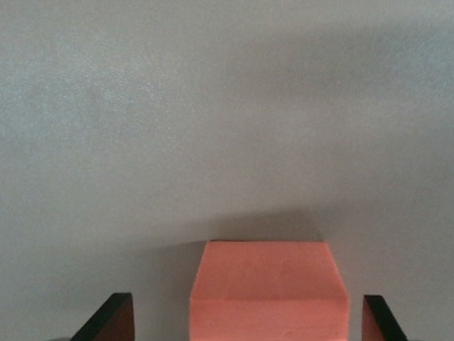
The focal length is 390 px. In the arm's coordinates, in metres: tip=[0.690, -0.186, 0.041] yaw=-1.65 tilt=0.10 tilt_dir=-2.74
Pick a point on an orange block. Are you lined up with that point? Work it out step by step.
Orange block: pixel (270, 306)
Spot straight below the gripper: (247, 317)
Gap right in the image ≈ 0.009 m
Gap up in the image ≈ 0.014 m
Image right, in the arm's axes = (cos(yaw), sin(yaw)) = (cos(-1.65), sin(-1.65)) = (-0.079, -0.997)
Image up, in the arm's axes = (-sin(yaw), cos(yaw)) = (0.997, -0.079)
Move = gap right × image right + gap up × image up = 0.009 × (-0.079, -0.997) + 0.014 × (0.997, -0.079) = (0.013, -0.010) m
Target = tip + move = (0.690, -0.186) + (0.013, -0.010) = (0.703, -0.196) m
Distance to move = √(0.013² + (-0.010)²) = 0.016 m
Lined up (within 0.02 m)? 0.016 < 0.02, so yes
